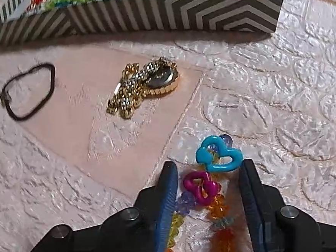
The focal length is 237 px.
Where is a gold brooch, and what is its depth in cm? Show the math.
Position in the image: (143, 86)
Edges: (106, 105), (174, 63)
Size in pixels = sqrt((174 - 106)**2 + (105 - 63)**2) = 80 px
Actual size ~ 5.4 cm
Depth = focal length * actual size / size in pixels = 237 * 5.4 / 80 = 16.0 cm
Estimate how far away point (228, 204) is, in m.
0.117
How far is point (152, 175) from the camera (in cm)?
12.7
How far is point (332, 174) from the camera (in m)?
0.120
